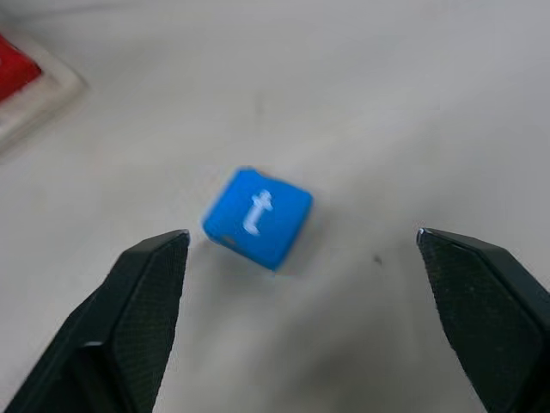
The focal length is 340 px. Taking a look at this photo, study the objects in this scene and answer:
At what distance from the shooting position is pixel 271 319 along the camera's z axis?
111 millimetres

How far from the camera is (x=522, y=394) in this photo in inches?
2.39

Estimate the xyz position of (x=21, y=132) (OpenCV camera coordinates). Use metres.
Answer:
(-0.114, -0.033, 0.151)

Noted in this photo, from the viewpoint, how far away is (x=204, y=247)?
0.125 metres

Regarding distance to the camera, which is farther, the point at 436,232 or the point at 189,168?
the point at 189,168

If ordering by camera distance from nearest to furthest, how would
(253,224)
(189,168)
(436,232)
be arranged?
1. (436,232)
2. (253,224)
3. (189,168)

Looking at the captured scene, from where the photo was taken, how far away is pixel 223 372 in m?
0.102

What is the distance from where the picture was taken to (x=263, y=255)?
11.2 centimetres

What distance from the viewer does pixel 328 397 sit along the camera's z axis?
9.8cm

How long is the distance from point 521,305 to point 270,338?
7.0 cm

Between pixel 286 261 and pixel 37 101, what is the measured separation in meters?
0.140

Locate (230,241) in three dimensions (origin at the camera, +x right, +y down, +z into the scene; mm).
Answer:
(-14, 12, 116)

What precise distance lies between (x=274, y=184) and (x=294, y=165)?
0.064 ft

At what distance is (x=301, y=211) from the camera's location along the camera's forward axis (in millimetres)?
119

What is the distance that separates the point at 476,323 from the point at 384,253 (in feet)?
0.154

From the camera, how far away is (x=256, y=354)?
0.105 metres

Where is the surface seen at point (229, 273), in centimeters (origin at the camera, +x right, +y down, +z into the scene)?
(-1.5, 2.3, 11.9)

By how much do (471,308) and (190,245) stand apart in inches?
3.56

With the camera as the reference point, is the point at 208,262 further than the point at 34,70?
No

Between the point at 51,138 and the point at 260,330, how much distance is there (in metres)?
0.128

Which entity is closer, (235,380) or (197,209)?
(235,380)

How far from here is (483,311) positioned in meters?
0.070

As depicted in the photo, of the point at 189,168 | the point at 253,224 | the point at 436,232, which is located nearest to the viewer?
the point at 436,232
